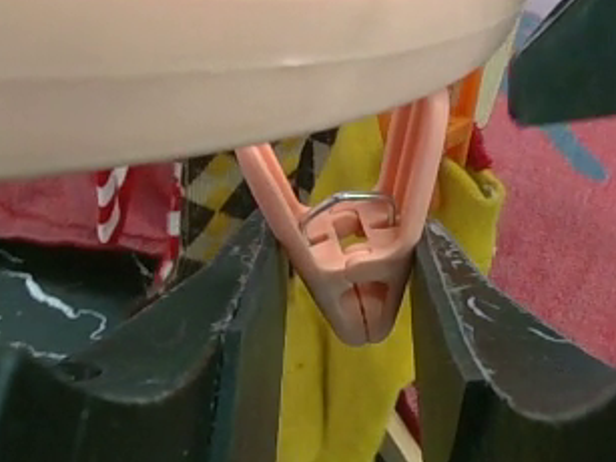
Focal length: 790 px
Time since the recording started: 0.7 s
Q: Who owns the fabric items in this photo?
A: Can't tell from the photo.
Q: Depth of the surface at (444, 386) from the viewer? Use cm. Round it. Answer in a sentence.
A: The camera is 8cm from the surface at (444, 386).
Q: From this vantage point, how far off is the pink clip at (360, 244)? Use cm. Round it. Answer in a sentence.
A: I'd estimate 13cm.
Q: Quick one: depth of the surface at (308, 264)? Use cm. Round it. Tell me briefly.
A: About 13cm.
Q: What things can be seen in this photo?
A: A pinkish-orange clothespin, dark gripper fingers, a pale rounded edge across the top, and yellow, red and checkered fabrics.
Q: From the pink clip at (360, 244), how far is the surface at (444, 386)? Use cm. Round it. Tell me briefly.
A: Around 5cm.
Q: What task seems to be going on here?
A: A gripper seems to be handling a clothespin near a pale edge, perhaps clipping it on or taking it off.
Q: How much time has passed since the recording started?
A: 0.7 s
